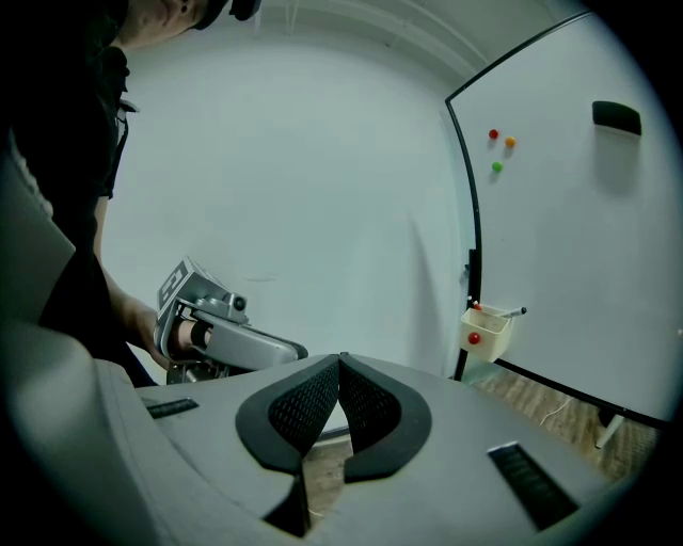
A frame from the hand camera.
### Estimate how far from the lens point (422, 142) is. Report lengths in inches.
34.3 in

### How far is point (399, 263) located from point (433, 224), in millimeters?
370 mm

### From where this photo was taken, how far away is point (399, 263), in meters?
0.832 m

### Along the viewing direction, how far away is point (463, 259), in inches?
39.4 in

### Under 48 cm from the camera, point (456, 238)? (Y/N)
N

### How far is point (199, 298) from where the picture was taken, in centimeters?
13.2 cm

